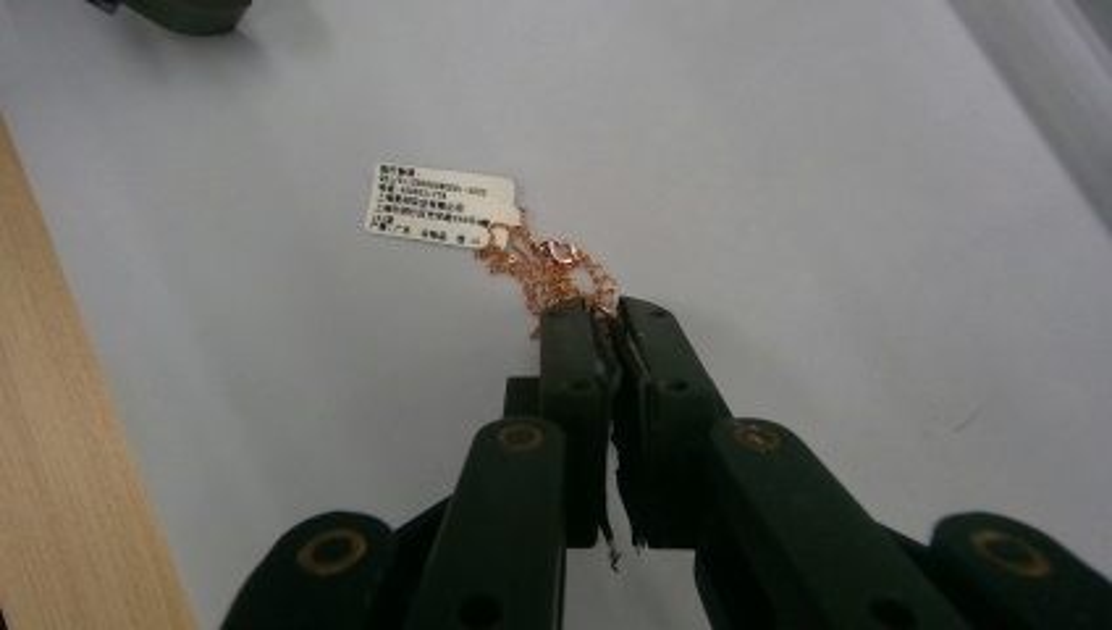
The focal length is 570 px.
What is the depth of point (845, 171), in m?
0.116
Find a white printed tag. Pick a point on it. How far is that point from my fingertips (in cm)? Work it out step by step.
Where the fingertips would meet: pixel (600, 347), depth ≈ 11.2 cm
White printed tag: pixel (434, 206), depth ≈ 11.7 cm
Ahead = object depth − fingertip depth = 11.7 − 11.2 = 0.5 cm
Right of the fingertips ≈ -3.4 cm
Down from the fingertips ≈ -2.9 cm
Total distance = √(ahead² + right² + down²) = √(0.5² + (-3.4)² + (-2.9)²) = 4.5 cm
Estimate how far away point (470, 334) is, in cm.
11.5
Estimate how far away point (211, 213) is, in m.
0.120
